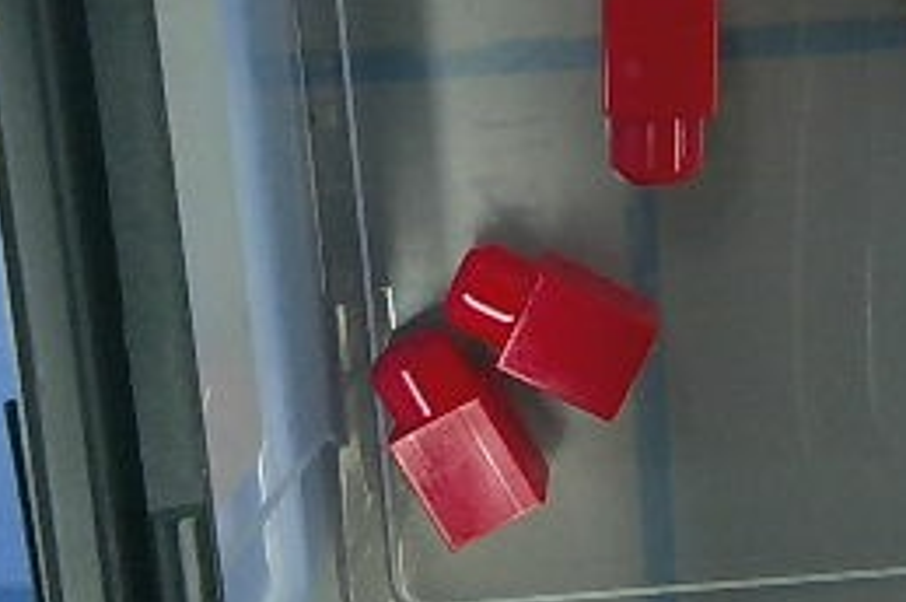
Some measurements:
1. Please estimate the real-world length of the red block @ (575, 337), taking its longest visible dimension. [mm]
57 mm
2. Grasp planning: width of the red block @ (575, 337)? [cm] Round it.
3 cm
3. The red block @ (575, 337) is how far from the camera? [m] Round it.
0.44 m
